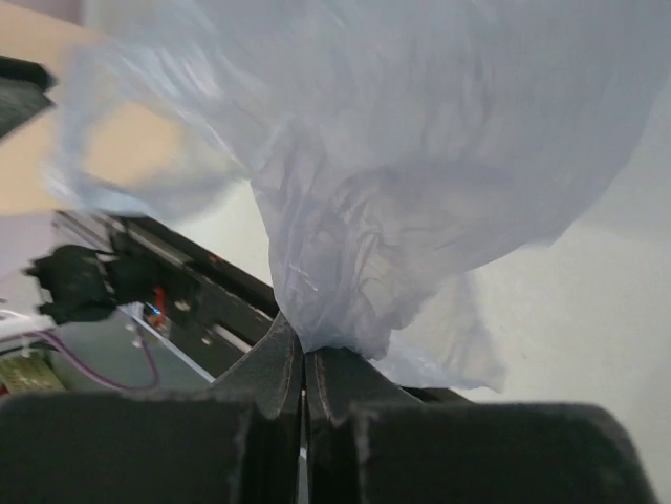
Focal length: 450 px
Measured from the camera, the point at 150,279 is 58.3 cm away.
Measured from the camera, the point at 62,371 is 82.2 cm away.
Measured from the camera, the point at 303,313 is 10.9 cm away.
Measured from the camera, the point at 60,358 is 82.1 cm away.
